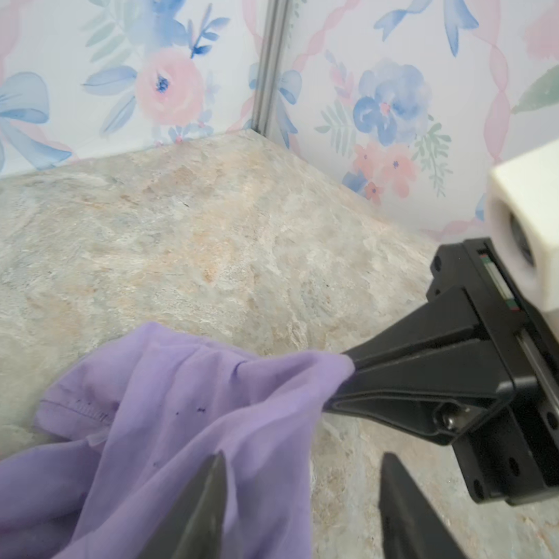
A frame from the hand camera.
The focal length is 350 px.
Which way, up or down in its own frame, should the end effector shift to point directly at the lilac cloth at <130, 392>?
down

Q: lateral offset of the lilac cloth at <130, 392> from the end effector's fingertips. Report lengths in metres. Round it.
left: 0.09 metres

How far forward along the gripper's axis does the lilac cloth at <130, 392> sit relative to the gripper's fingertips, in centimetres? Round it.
around 7 centimetres

